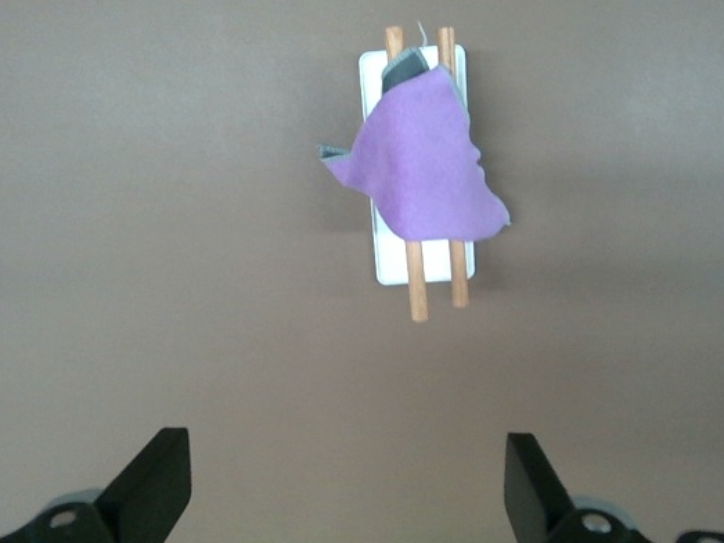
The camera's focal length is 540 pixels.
<question>Camera-to-towel near (422, 177) range? Roughly is fine. Say it as you would aloud.</question>
<answer>Forty-four centimetres.</answer>
<question>In this image, is the rack near (417, 284) over 100 centimetres away from the camera? Yes or no?</question>
<answer>No.</answer>
<question>Give me the depth of the spot at pixel (410, 414). Roughly is fine. Say it as you would aloud.</question>
<answer>Sixty-three centimetres.</answer>
<question>Can you tell if the spot at pixel (425, 306) is more than 72 centimetres away from the camera? Yes or no?</question>
<answer>No.</answer>
<question>What is the depth value of the spot at pixel (10, 482)? Roughly is fine. Say it as you would aloud.</question>
<answer>Sixty-eight centimetres.</answer>
<question>the spot at pixel (87, 373) or the spot at pixel (116, 29) nearer to camera</question>
<answer>The spot at pixel (116, 29).</answer>
<question>Tell me the distance from the viewpoint to the spot at pixel (213, 345). Roughly is fine. Say it as you would aloud.</question>
<answer>Sixty-two centimetres.</answer>
